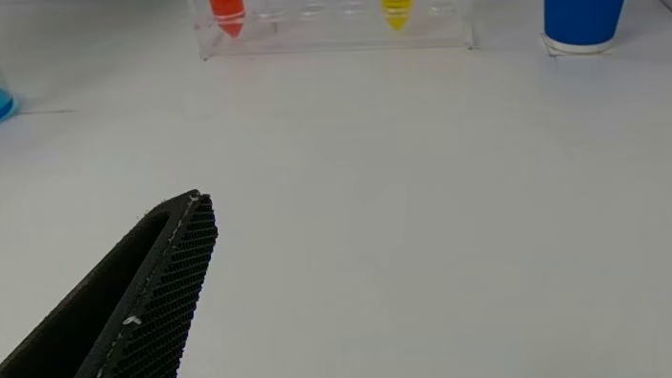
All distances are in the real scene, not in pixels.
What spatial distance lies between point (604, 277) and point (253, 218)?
193mm

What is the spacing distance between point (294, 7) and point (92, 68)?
18.1 cm

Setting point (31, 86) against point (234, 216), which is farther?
point (31, 86)

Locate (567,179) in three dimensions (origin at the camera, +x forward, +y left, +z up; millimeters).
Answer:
(363, -139, 6)

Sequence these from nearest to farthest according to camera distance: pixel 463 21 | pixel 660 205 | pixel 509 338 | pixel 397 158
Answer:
pixel 509 338 → pixel 660 205 → pixel 397 158 → pixel 463 21

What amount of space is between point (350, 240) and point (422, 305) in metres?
0.062

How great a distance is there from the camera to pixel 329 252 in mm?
331

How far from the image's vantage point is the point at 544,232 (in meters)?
0.327

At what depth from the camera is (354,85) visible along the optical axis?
1.619ft

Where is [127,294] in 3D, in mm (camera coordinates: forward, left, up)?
(97, 31, -16)

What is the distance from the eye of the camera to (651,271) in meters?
0.293

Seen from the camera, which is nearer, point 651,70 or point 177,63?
point 651,70

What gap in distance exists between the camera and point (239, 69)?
53.6cm

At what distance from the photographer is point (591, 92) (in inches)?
17.81

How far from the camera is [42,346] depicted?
0.290 feet

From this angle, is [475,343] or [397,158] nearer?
[475,343]

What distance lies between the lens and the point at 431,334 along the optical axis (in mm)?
276

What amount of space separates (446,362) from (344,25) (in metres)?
0.360

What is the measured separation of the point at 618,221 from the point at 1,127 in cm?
43.4

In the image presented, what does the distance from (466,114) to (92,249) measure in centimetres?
25.6

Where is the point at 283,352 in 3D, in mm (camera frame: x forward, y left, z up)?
(277, 23, -73)

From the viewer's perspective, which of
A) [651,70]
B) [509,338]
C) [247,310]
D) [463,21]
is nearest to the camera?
[509,338]

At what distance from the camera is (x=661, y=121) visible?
16.16 inches
